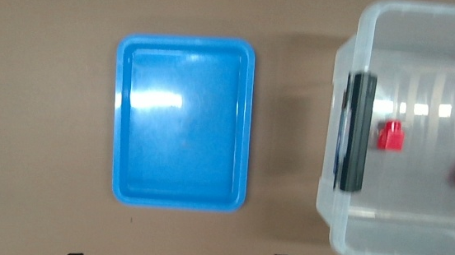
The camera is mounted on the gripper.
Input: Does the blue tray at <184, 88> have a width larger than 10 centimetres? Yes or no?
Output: yes
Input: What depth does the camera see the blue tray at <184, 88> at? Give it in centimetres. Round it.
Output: 64 centimetres
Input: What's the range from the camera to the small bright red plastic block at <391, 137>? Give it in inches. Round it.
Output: 24 inches
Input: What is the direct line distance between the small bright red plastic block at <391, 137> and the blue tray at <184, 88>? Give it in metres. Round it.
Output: 0.41 metres
